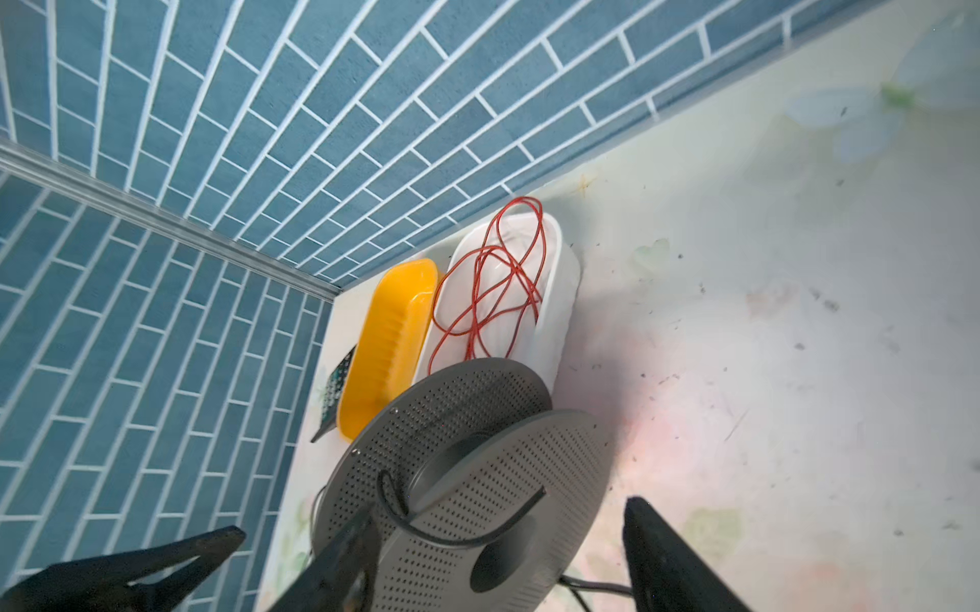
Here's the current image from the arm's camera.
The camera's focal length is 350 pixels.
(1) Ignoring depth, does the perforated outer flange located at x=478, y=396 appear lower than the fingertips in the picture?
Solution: No.
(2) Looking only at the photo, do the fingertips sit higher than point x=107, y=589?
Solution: Yes.
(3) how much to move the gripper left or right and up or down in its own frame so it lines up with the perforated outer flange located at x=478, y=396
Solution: It's 0.5 inches to the left and 2.7 inches down in the gripper's frame.
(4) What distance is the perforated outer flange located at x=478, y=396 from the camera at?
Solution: About 9.7 inches from the camera.
